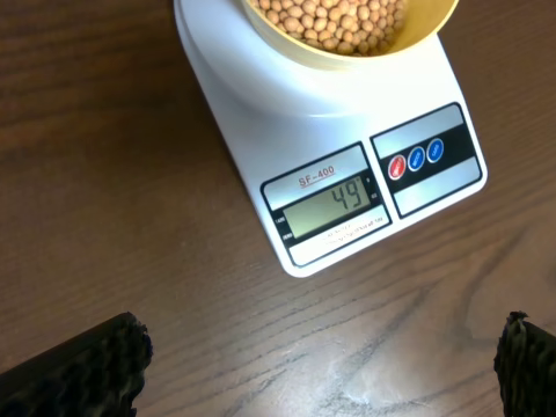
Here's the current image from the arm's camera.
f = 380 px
From the gripper's perspective, how far above or below its aim is the scale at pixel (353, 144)?

0.7 cm up

What lateral and vertical jog brings the TCP onto the line toward the bowl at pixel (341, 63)?

0.6 cm to the right and 5.7 cm up

State whether the scale appears left or right of the gripper.

right

